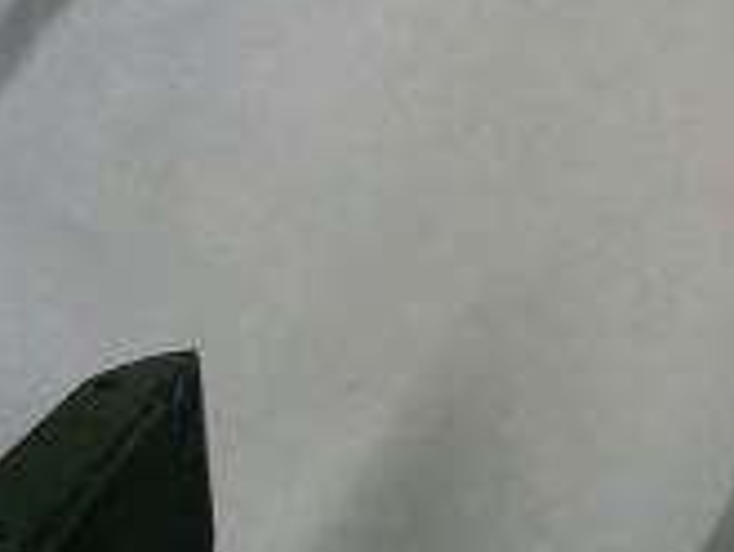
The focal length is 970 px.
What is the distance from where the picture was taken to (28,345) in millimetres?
159

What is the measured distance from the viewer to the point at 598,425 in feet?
0.502

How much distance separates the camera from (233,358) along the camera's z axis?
0.518 ft

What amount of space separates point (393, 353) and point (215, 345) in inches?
1.13

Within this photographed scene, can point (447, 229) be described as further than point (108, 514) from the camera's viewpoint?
Yes

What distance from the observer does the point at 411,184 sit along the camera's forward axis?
6.51 inches

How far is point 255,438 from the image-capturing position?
15.4 cm

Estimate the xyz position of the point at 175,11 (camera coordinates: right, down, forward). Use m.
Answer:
(-0.033, -0.046, 0.175)

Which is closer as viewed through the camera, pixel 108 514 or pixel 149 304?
pixel 108 514

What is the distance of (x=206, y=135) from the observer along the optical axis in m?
0.169

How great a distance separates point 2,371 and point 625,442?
0.100 metres

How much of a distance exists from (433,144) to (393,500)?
0.061 metres

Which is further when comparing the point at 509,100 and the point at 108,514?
the point at 509,100

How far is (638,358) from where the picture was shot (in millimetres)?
156

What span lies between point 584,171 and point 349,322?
48 mm

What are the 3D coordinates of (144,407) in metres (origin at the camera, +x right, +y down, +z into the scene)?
(-0.019, 0.011, 0.085)

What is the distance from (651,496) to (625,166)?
5.7 cm

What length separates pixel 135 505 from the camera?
0.079 metres

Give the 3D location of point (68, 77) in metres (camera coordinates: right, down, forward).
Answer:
(-0.050, -0.033, 0.172)

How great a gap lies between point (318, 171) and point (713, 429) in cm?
7.9

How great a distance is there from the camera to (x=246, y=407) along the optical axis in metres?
0.155
